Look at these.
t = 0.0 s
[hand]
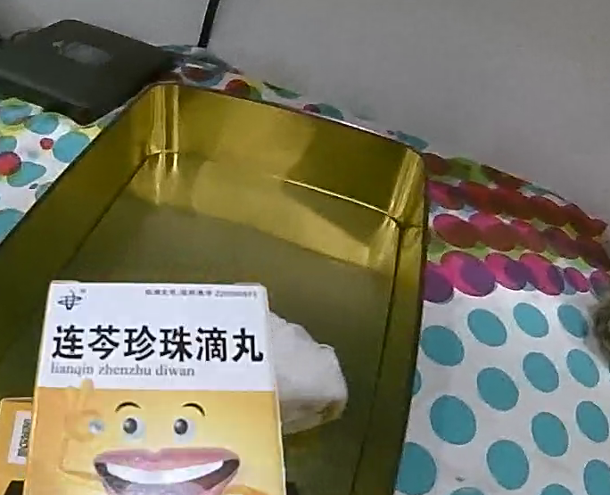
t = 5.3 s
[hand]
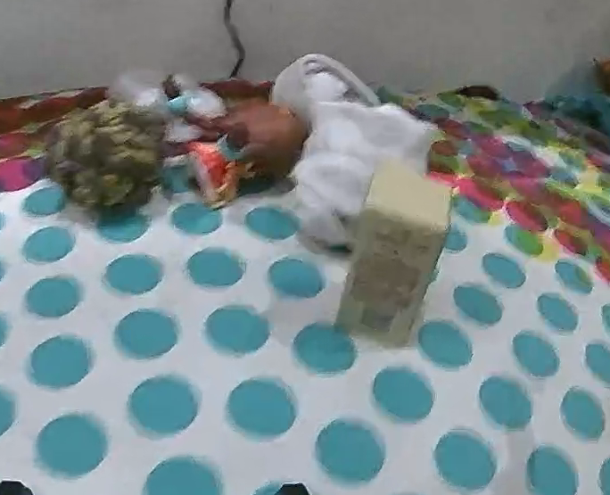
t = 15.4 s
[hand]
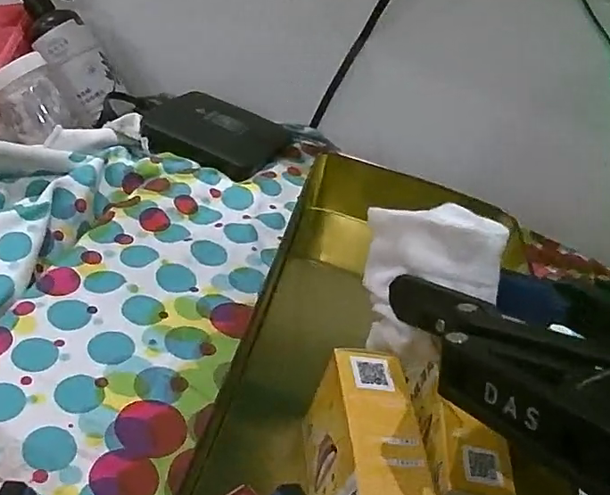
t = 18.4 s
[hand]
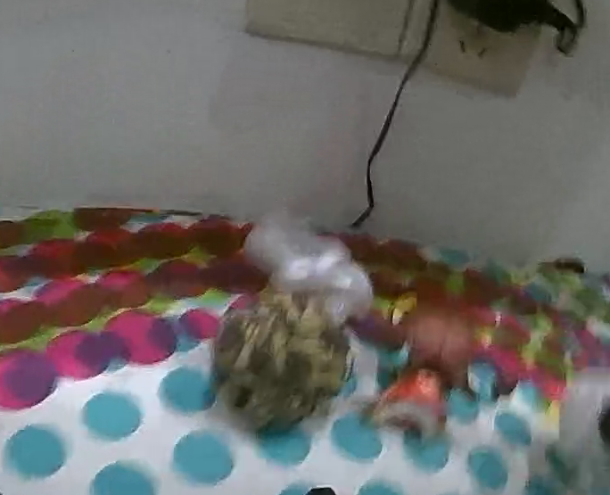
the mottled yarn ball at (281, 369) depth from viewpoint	19 cm
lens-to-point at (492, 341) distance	31 cm
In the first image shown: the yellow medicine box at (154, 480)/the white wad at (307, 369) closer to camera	the yellow medicine box
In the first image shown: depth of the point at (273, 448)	10 cm
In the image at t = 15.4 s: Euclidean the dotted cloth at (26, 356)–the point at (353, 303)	19 cm
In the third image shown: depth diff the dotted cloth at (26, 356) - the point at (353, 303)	-9 cm
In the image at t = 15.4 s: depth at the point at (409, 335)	23 cm
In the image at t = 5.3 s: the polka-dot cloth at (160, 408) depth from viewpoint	17 cm
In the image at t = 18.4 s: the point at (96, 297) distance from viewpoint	25 cm
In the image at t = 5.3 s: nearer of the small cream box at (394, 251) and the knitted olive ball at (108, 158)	the small cream box
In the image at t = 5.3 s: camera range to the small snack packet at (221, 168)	25 cm
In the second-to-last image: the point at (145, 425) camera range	23 cm
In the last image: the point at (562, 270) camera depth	41 cm
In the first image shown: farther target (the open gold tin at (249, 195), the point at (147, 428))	the open gold tin at (249, 195)
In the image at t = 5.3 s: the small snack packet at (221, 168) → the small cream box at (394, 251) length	10 cm
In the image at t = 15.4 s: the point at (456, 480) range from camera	18 cm
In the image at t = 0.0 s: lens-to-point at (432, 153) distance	39 cm
